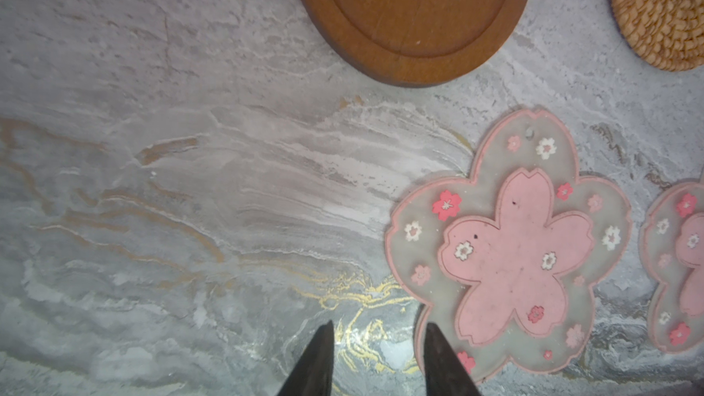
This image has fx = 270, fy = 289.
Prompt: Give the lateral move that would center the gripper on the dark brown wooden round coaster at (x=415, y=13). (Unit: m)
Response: right: 0.017 meters

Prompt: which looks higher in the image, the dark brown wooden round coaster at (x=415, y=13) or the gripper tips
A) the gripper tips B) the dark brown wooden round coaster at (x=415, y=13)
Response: B) the dark brown wooden round coaster at (x=415, y=13)

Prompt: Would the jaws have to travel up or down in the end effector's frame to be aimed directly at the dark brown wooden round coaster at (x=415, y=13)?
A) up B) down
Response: A) up

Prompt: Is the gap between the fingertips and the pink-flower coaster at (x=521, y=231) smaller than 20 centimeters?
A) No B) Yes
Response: B) Yes

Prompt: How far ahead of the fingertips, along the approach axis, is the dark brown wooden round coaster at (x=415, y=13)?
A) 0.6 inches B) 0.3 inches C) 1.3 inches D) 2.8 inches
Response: D) 2.8 inches

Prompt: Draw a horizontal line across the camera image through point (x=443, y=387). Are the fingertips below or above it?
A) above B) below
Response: A) above

